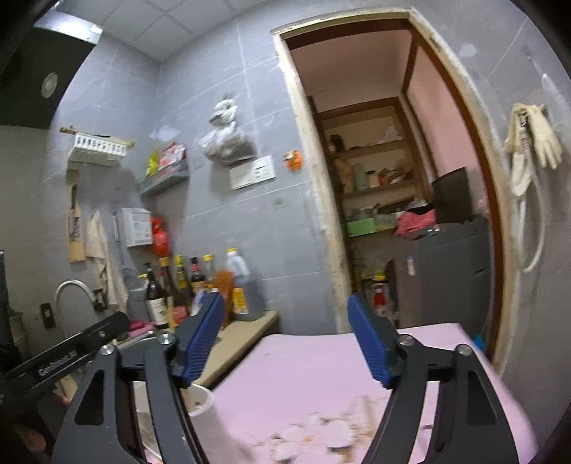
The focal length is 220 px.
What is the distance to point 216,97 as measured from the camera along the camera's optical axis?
810 mm

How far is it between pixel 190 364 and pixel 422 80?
5.902ft

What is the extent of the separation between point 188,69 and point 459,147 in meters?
1.630

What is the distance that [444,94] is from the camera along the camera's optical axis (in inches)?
32.41

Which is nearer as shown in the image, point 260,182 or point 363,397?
point 363,397

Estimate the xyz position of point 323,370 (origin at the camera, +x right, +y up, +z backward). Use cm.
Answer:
(7.5, -24.3, -34.7)

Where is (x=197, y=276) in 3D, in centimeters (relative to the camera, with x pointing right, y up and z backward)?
(-33.9, -15.0, -82.2)

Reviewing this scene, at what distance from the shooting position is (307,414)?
24.3 centimetres

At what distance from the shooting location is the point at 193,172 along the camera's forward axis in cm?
86.4

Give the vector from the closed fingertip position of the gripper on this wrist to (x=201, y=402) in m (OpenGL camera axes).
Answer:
(-0.087, -0.136, -0.044)

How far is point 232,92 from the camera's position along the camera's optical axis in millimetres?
782

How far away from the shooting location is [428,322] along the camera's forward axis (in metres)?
0.896

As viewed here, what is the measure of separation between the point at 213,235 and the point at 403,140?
5.967 ft

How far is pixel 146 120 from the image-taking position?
89.0 cm

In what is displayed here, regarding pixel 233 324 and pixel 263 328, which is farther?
pixel 233 324

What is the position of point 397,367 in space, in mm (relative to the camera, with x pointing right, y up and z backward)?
(44, -50, -66)

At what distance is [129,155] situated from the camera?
2.613 feet

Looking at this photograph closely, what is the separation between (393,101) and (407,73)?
0.439 metres

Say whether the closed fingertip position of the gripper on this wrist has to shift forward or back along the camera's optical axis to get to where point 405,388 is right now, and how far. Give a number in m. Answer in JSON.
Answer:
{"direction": "back", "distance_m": 0.078}

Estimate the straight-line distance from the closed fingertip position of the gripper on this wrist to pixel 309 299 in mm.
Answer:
636

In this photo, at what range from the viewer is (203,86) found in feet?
2.736

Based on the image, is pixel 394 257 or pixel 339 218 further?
pixel 394 257

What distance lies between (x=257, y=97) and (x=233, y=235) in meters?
0.563

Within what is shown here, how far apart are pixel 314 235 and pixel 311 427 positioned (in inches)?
22.56

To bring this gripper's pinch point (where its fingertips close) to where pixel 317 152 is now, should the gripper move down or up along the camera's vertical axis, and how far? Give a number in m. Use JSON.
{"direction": "up", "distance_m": 0.334}

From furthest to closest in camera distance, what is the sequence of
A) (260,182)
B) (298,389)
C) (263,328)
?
1. (260,182)
2. (263,328)
3. (298,389)

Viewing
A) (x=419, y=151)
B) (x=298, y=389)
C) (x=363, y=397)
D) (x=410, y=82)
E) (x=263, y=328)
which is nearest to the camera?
(x=363, y=397)
